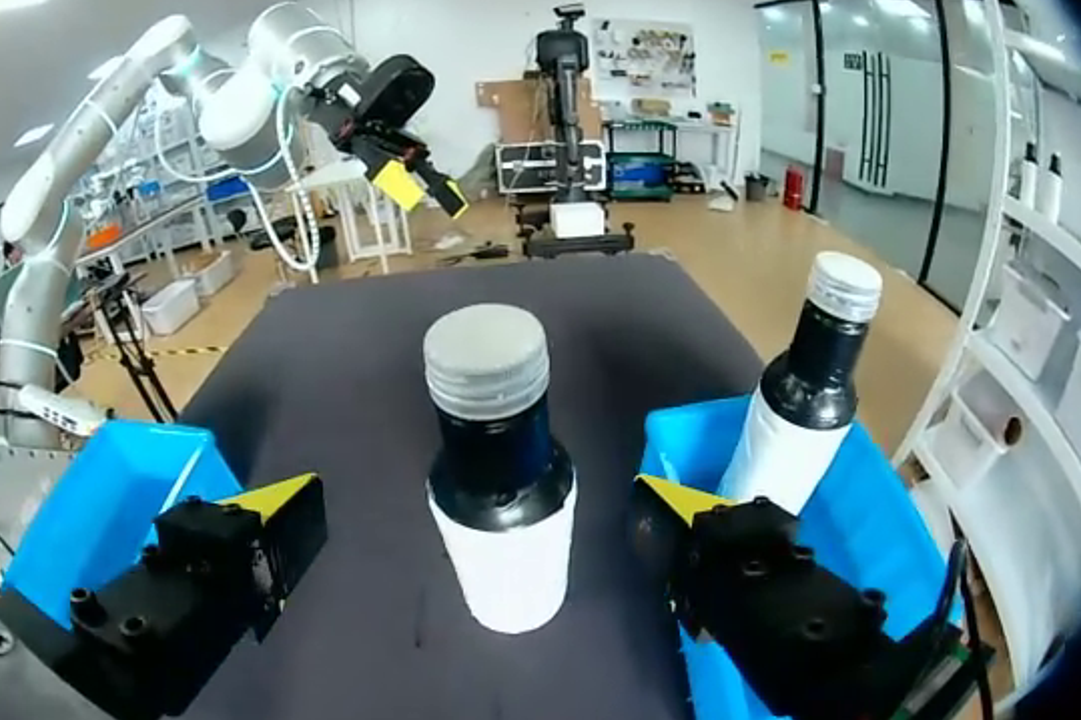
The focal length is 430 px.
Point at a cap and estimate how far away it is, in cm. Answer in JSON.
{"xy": [486, 347], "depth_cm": 13.1}
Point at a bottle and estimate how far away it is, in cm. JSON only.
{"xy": [504, 482], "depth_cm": 14.5}
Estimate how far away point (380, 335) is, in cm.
52.5
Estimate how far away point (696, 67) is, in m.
3.402
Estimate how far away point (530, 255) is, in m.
2.480
